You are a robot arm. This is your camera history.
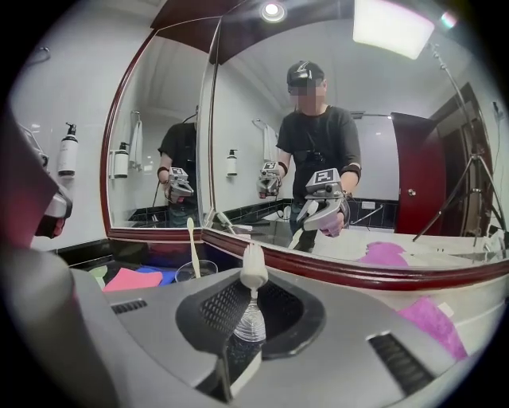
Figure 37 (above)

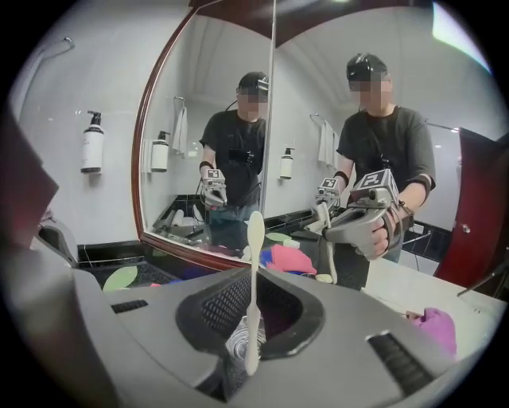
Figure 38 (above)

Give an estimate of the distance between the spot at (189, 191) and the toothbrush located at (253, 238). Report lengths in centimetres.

~148.4 cm

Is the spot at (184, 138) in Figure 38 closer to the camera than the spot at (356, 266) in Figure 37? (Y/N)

N

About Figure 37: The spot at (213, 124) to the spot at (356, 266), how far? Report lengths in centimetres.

~83.9 cm

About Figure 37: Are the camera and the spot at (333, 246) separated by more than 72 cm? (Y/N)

N

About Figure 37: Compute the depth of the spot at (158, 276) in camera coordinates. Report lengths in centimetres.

~22.9 cm

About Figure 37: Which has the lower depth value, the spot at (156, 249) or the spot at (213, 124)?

The spot at (156, 249)

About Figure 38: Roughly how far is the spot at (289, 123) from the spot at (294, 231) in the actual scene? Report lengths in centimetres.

~66.9 cm

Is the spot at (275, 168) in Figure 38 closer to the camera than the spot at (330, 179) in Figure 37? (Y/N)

N

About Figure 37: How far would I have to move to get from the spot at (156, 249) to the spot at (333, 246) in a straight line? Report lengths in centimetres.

~64.2 cm

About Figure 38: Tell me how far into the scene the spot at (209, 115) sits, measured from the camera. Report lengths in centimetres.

~120.7 cm

